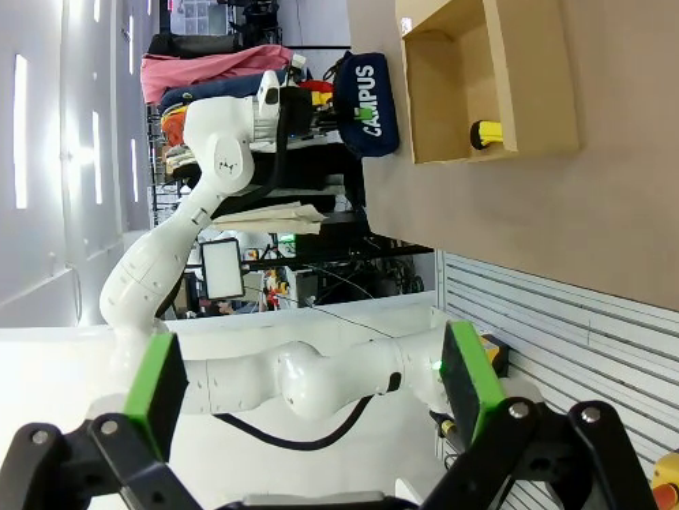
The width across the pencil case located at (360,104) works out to 10.9 cm.
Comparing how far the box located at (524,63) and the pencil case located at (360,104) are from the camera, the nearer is the box.
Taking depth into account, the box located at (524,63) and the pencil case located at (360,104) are 49.2 cm apart.
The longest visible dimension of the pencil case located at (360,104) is 20.4 cm.
